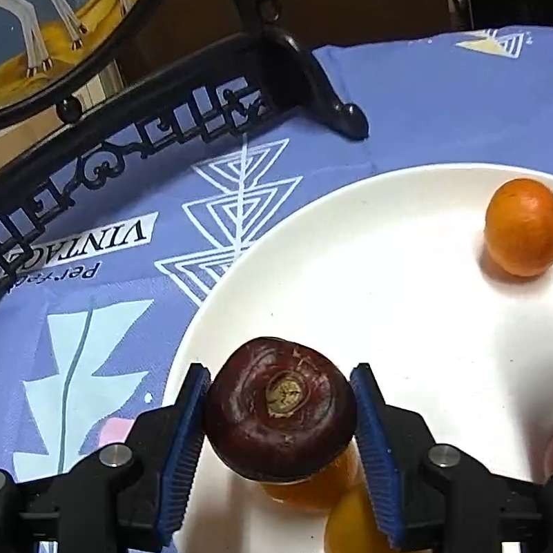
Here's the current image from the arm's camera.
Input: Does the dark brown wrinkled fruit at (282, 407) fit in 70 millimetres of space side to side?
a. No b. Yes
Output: b. Yes
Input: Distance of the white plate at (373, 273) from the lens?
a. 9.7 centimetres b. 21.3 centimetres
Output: b. 21.3 centimetres
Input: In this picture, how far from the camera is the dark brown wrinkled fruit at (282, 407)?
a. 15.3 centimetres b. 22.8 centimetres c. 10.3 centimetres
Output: c. 10.3 centimetres
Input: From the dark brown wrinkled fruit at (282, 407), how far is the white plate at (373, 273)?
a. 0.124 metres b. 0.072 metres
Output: a. 0.124 metres
